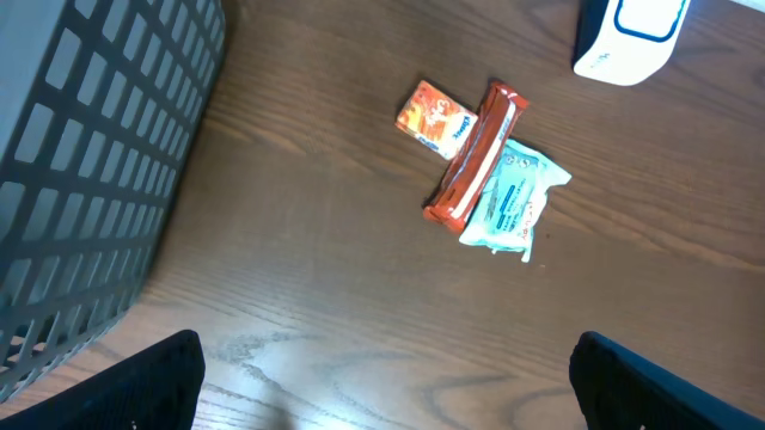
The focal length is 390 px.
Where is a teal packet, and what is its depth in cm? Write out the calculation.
Pixel: (514, 195)
Opposite edges: (493, 251), (541, 154)
Apparent size = √((541 - 493)² + (251 - 154)²) = 108 px
Actual size ≈ 12.2 cm
Distance = focal length × actual size / apparent size = 390 × 12.2 / 108 = 44.1 cm
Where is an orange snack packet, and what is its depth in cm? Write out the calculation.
Pixel: (436, 121)
Opposite edges: (408, 102), (465, 139)
Apparent size = √((465 - 408)² + (139 - 102)²) = 68 px
Actual size ≈ 7.4 cm
Distance = focal length × actual size / apparent size = 390 × 7.4 / 68 = 42.4 cm
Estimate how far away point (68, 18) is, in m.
0.17
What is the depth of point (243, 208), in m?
0.41
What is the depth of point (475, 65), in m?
0.46
